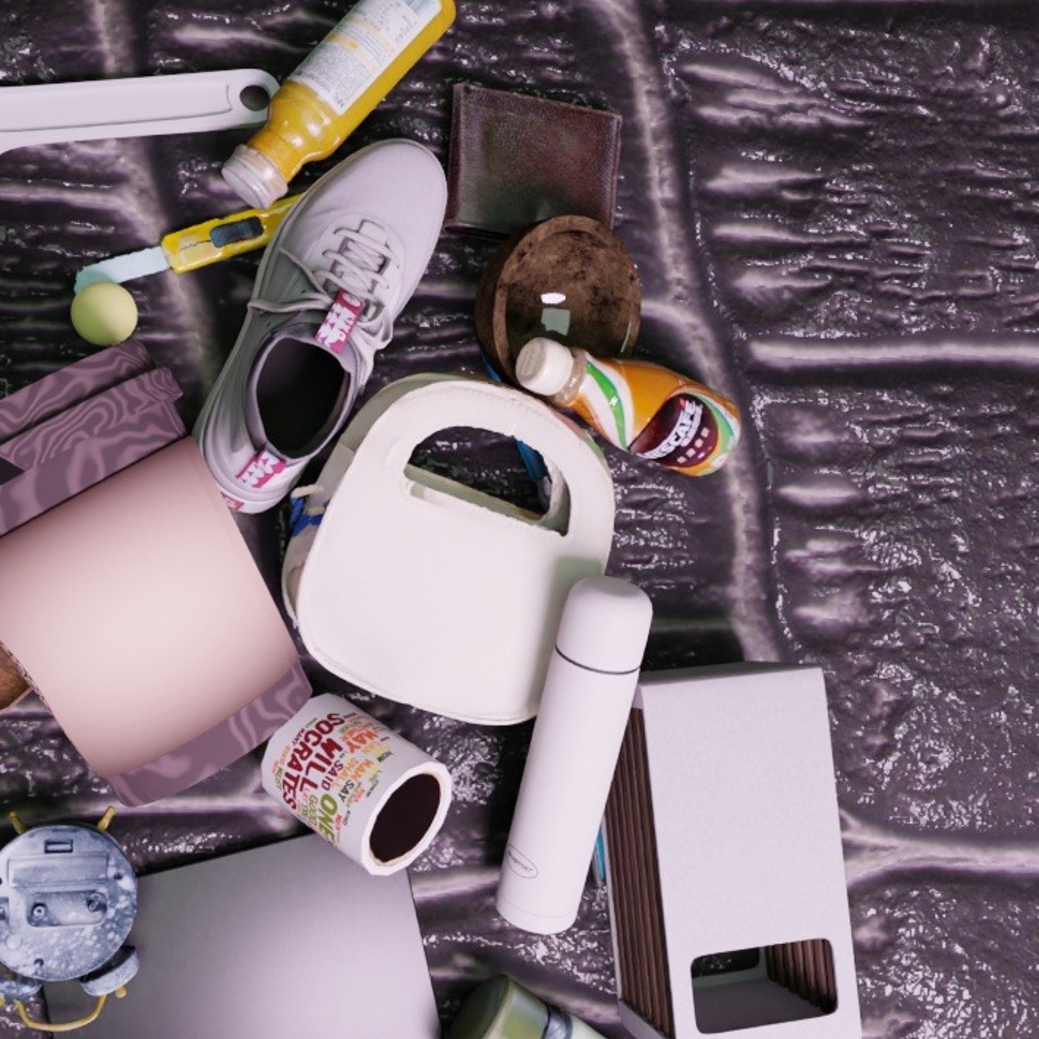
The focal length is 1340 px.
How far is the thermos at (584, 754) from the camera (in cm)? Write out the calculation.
Edges: (615, 578), (532, 933)
Real size across the line of sight ≈ 21.9 cm
Apparent size = √((615 − 532)² + (933 − 578)²) = 365 px
Distance = focal length × real size ÷ apparent size = 1340 × 21.9 ÷ 365 = 80.4 cm
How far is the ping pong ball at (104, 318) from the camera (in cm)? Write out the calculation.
Edges: (69, 314), (138, 314)
Real size across the line of sight ≈ 4.3 cm
Apparent size = 138 − 69 = 69 px
Distance = focal length × real size ÷ apparent size = 1340 × 4.3 ÷ 69 = 83.5 cm
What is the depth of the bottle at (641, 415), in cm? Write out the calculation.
Edges: (519, 351), (735, 449)
Real size across the line of sight ≈ 15.1 cm
Apparent size = √((735 − 519)² + (449 − 351)²) = 237 px
Distance = focal length × real size ÷ apparent size = 1340 × 15.1 ÷ 237 = 85.4 cm
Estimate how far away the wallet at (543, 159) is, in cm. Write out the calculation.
Edges: (449, 158), (618, 158)
Real size across the line of sight ≈ 11.4 cm
Apparent size = 618 − 449 = 169 px
Distance = focal length × real size ÷ apparent size = 1340 × 11.4 ÷ 169 = 90.4 cm
